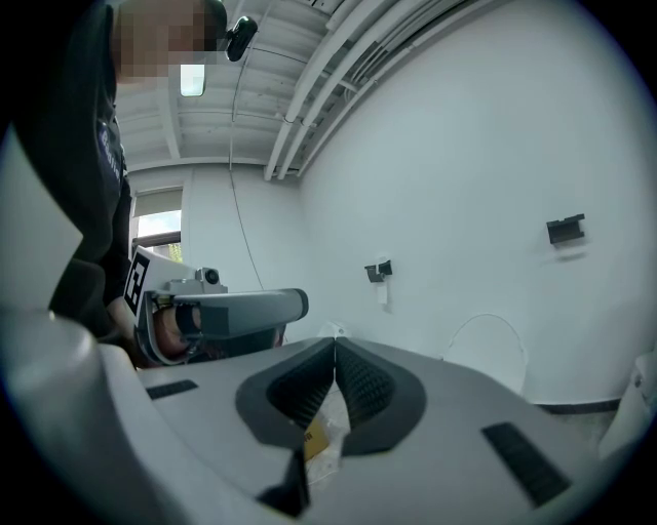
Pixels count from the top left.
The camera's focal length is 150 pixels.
Input: Tell me if point column 355, row 124 is nearer to the camera than 2000 mm.
Output: yep
Input: Find the distance between point column 247, row 213 and the camera. In millimeters, please.
Output: approx. 1668 mm
Input: Depth of point column 260, row 313 from the viewer in millimeters?
Output: approx. 88 mm
